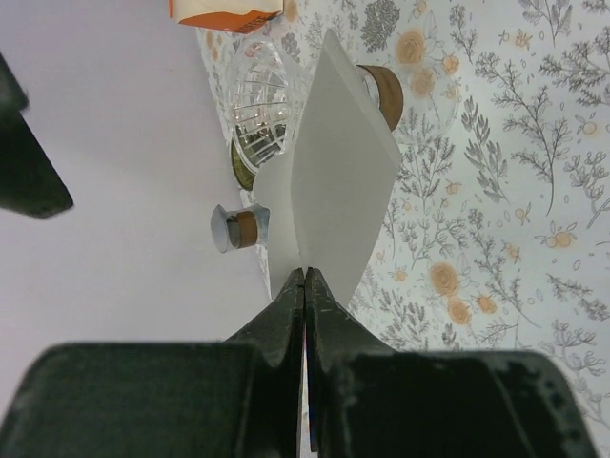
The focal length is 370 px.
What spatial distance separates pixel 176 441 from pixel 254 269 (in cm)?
81.4

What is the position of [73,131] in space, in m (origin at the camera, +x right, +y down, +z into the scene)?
(-0.458, -0.191, 0.715)

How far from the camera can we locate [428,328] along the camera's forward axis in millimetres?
468

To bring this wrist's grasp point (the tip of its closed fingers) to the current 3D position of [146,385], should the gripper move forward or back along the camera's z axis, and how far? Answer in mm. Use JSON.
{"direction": "back", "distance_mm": 118}

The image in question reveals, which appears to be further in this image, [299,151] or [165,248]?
[165,248]

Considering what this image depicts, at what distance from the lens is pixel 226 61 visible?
0.778m

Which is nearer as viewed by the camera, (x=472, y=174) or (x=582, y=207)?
(x=582, y=207)

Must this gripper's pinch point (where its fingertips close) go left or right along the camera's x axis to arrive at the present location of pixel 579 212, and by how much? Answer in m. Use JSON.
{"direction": "right", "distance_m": 0.227}

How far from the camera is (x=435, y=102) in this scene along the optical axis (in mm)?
399

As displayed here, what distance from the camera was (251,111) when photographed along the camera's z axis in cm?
31.8

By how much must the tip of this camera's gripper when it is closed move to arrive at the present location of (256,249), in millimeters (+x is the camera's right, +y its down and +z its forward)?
(-118, 24, 684)

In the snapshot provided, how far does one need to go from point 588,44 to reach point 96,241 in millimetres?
750

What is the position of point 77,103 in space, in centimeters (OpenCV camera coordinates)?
(-46.0, -25.0, 73.0)

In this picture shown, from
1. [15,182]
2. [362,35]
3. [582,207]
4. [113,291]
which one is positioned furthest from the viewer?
[113,291]

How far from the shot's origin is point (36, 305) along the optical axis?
2.031ft

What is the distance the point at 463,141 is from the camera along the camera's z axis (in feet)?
1.249

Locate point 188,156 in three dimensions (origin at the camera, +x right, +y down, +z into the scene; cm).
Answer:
(-26.9, -16.3, 81.9)

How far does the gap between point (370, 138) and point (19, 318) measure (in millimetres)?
694

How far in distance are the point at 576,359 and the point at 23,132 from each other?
42.6 centimetres

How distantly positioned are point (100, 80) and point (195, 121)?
20.2cm

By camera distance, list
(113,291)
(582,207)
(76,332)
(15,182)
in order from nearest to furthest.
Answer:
(15,182) → (582,207) → (76,332) → (113,291)

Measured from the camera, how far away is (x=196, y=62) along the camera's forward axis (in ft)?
2.903

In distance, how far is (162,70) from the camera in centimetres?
83.7

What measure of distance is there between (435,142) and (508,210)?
10.7cm

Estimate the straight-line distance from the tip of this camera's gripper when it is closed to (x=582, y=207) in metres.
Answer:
0.279

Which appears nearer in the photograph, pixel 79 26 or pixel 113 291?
pixel 113 291

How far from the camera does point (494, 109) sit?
0.350 m
